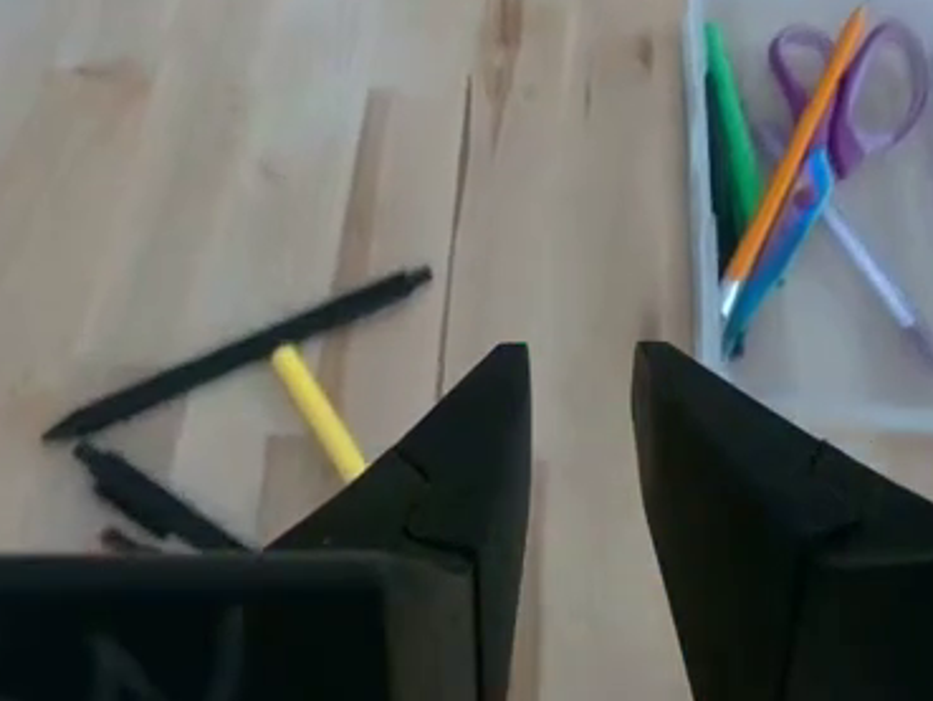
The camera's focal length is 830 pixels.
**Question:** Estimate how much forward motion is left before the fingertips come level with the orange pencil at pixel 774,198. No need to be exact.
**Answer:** Approx. 23 cm

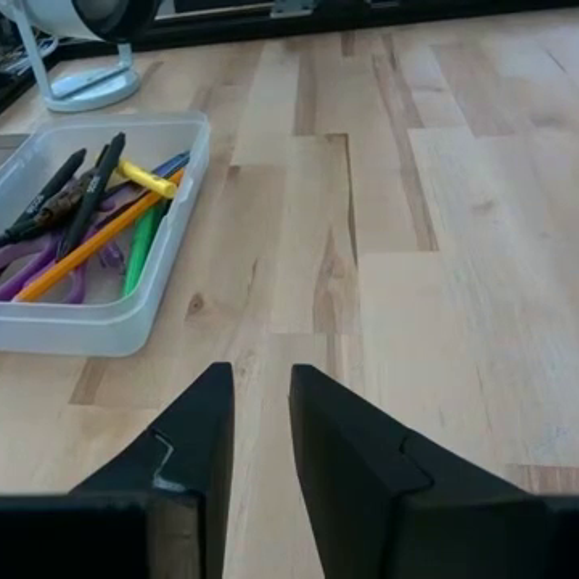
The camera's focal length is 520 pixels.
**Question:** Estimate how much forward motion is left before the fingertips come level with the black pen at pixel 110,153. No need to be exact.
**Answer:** Approx. 26 cm

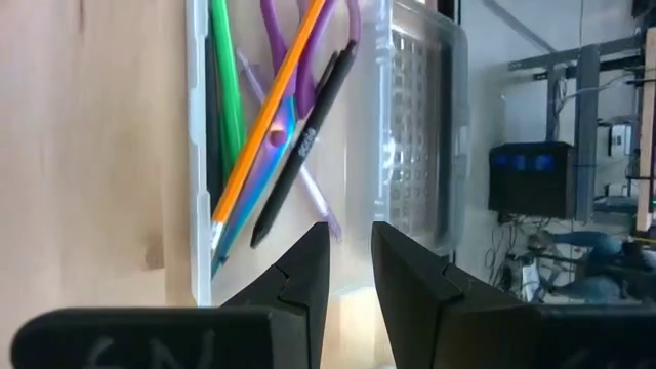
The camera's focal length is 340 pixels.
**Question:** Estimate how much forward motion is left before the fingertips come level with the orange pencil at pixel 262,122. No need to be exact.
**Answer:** Approx. 9 cm

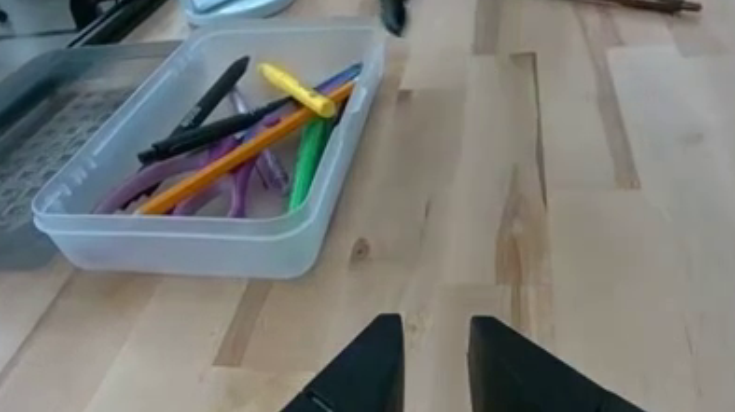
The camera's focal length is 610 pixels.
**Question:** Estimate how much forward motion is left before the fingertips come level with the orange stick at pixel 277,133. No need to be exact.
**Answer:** Approx. 22 cm

